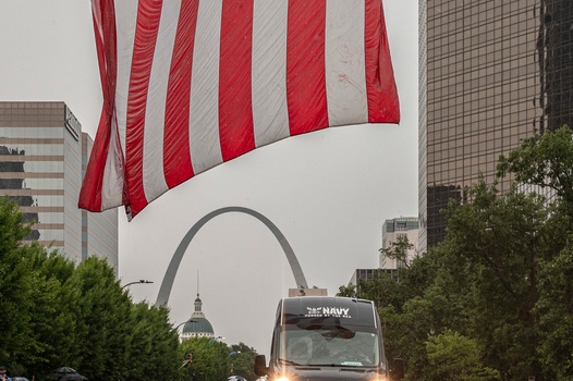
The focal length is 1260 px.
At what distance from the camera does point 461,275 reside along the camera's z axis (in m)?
62.2

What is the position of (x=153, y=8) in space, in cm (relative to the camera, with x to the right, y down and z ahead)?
(-153, -210, 1455)

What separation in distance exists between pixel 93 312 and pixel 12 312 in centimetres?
2669

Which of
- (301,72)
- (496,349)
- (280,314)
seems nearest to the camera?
(301,72)

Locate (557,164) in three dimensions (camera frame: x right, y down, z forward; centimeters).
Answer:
(1180, -112, 5444)

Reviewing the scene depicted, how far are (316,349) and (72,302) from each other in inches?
1874

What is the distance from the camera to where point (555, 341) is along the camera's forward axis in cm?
5025

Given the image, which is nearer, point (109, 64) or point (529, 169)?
point (109, 64)

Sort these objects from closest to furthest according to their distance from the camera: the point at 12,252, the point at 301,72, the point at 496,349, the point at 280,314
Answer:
the point at 301,72
the point at 280,314
the point at 12,252
the point at 496,349

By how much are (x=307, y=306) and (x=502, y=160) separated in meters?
35.0

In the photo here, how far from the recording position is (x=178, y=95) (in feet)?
47.7

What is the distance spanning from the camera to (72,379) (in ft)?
186

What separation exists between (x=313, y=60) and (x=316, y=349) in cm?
857

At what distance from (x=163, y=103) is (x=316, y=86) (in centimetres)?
204

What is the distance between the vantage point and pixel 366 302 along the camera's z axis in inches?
876

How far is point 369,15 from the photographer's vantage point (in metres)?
13.3

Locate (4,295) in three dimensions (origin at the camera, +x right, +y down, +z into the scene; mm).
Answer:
(-10833, 4048, 48802)

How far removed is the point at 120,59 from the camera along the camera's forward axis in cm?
1455

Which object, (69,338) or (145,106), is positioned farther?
(69,338)

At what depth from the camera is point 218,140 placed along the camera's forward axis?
46.5 feet

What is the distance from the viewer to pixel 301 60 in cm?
1368

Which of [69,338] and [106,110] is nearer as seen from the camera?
[106,110]

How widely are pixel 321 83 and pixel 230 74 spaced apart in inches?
50.2
